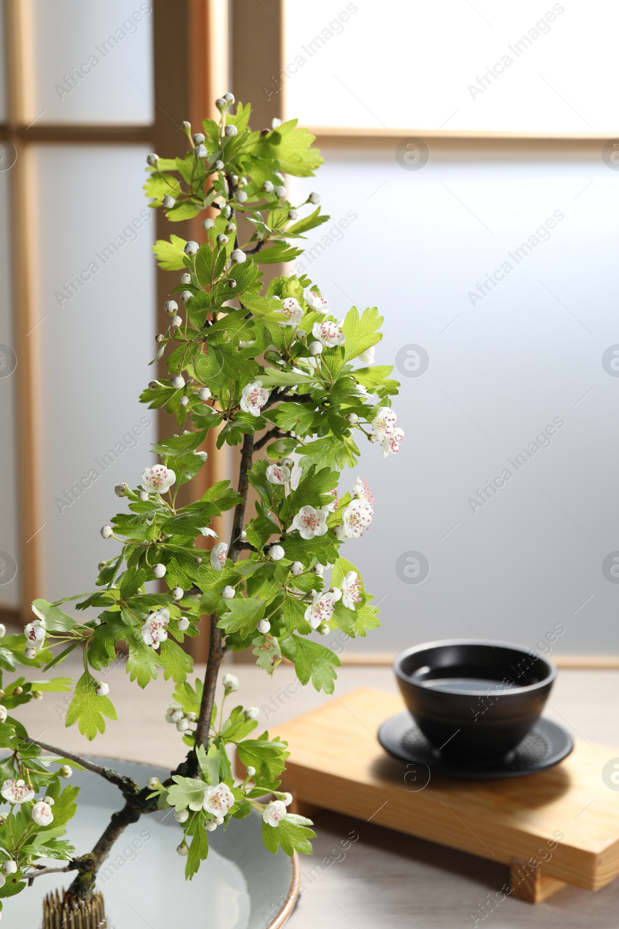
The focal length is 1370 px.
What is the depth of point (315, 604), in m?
0.576
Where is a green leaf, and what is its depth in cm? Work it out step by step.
Pixel: (89, 708)
Opposite edges: (84, 672), (92, 739)
Apparent size = sqrt((92 - 84)**2 + (739 - 672)**2) = 67 px
Physical size ~ 2.9 cm
Distance = focal length * physical size / apparent size = 1370 * 2.9 / 67 = 59.3 cm
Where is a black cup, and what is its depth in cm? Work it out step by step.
Pixel: (473, 695)
Opposite edges: (399, 686), (544, 702)
Apparent size = sqrt((544 - 399)**2 + (702 - 686)**2) = 146 px
Physical size ~ 8.1 cm
Distance = focal length * physical size / apparent size = 1370 * 8.1 / 146 = 76.0 cm
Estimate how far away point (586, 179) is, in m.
1.087
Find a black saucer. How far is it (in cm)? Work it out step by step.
Pixel: (510, 765)
Opposite edges: (380, 743), (568, 755)
Apparent size = sqrt((568 - 380)**2 + (755 - 743)**2) = 188 px
Physical size ~ 10.7 cm
Distance = focal length * physical size / apparent size = 1370 * 10.7 / 188 = 78.0 cm
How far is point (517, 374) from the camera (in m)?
1.115
